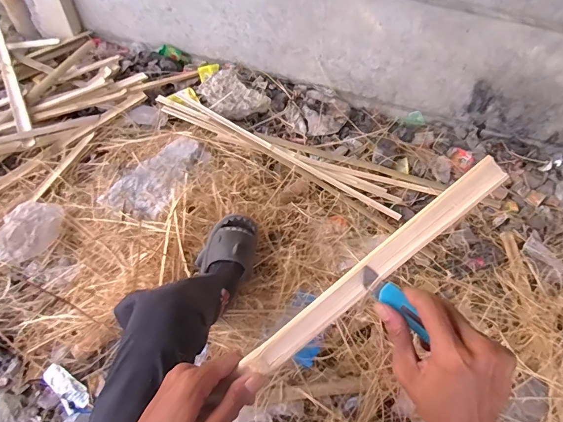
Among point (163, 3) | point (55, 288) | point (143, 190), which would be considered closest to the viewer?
point (55, 288)

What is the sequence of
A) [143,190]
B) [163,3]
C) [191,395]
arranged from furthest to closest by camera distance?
1. [163,3]
2. [143,190]
3. [191,395]

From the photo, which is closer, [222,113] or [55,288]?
[55,288]

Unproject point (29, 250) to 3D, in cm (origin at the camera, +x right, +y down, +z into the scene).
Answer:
(-66.7, 10.5, 100.8)

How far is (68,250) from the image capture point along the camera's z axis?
1028mm

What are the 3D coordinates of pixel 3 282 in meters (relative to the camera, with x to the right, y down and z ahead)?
(-0.728, 0.189, 0.995)

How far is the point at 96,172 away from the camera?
117.6 cm

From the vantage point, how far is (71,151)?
3.925 ft

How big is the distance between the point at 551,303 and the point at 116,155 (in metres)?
1.341

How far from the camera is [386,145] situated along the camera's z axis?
4.345ft

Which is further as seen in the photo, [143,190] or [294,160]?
[294,160]

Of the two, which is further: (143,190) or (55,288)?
(143,190)

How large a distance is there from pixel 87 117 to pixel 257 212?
685 mm

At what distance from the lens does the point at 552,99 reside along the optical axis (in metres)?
1.235

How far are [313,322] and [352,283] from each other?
5.1 cm

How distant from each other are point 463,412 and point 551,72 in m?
1.268

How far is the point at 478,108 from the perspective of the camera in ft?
4.396

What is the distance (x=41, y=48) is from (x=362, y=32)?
3.858 feet

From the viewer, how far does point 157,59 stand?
1.490 metres

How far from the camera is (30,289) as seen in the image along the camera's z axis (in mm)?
988

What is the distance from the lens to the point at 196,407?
32.3 cm

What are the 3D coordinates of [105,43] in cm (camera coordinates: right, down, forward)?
(-68.1, -64.7, 148.8)

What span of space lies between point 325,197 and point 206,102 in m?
0.595
